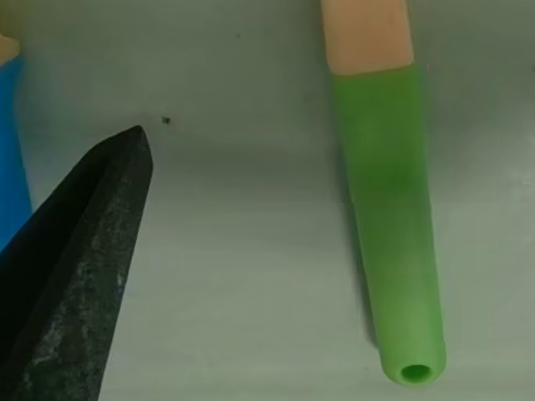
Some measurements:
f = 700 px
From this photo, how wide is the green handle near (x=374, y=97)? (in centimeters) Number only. 1.4
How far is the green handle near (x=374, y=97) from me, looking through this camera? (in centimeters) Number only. 11.7
